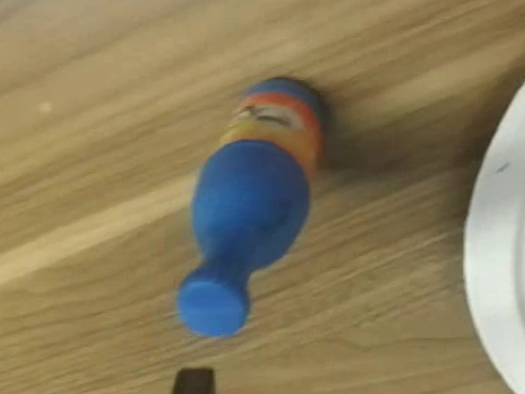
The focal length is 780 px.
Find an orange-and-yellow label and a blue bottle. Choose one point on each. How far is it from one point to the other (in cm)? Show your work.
Orange-and-yellow label: at (272, 117), depth ≈ 23.2 cm
Blue bottle: at (249, 206), depth ≈ 20.1 cm
Difference in the image plane ≈ 3.0 cm
Depth difference = 23.2 − 20.1 = 3.1 cm
Total distance = √(difference in the image plane² + depth difference²) = √(3.0² + 3.1²) = 4.3 cm
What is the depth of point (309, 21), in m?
0.248
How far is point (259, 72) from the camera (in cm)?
26.1
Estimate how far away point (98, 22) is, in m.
0.260
